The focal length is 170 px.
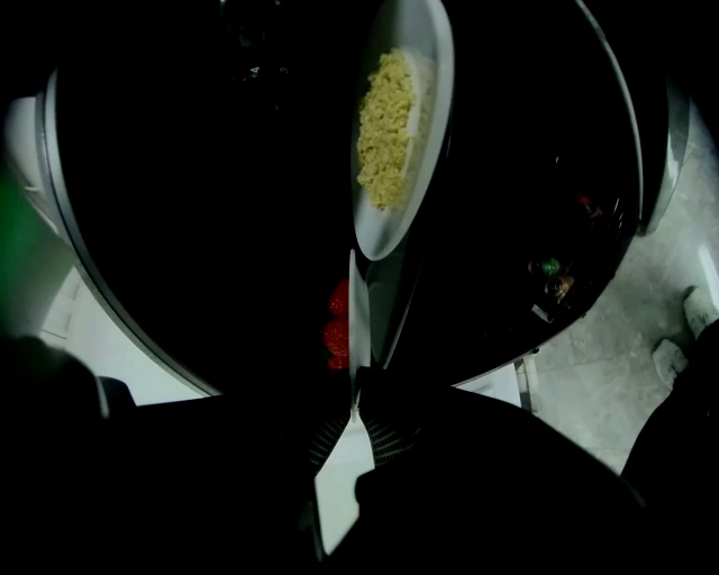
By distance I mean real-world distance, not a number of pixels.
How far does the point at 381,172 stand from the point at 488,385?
2.976 feet

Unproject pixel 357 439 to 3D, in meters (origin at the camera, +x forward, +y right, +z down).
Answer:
(0.458, -0.009, 0.515)

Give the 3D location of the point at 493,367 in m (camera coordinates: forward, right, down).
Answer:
(0.224, 0.222, 0.135)

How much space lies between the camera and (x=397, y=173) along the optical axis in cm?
6.8

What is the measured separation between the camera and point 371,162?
8.8cm

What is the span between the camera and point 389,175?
0.07 m

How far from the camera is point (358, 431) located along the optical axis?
1.556 ft

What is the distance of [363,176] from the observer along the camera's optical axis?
10.3 cm

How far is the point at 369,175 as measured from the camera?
0.09 metres

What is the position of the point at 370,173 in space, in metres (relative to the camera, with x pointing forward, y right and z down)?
(0.091, 0.006, -0.068)

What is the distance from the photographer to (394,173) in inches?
2.72

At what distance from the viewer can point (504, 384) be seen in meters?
0.60

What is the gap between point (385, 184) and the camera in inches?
3.02
